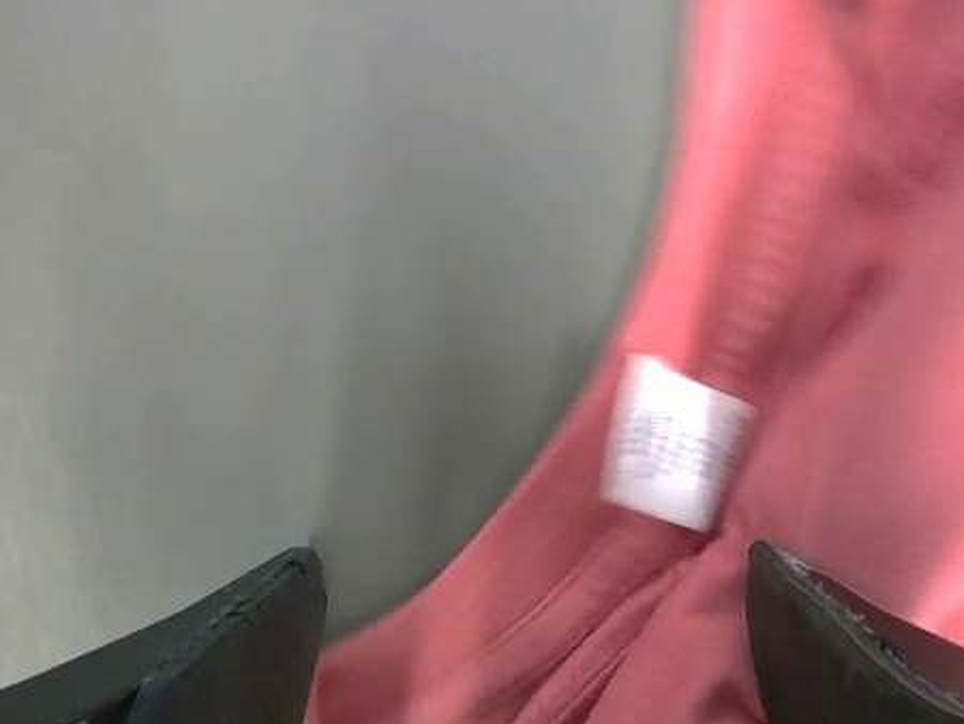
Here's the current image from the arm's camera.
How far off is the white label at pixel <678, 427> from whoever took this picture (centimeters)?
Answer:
14.3 centimeters
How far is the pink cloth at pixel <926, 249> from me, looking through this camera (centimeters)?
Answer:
13.4 centimeters
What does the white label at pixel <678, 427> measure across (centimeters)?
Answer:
2.2 centimeters
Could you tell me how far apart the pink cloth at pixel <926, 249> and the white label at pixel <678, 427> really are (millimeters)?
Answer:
49 millimeters
